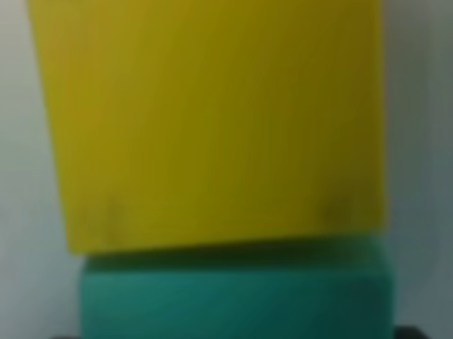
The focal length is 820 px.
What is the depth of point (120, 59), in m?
0.102
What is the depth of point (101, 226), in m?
0.108
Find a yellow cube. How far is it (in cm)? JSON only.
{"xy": [210, 26], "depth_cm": 10.2}
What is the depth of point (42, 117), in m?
0.134
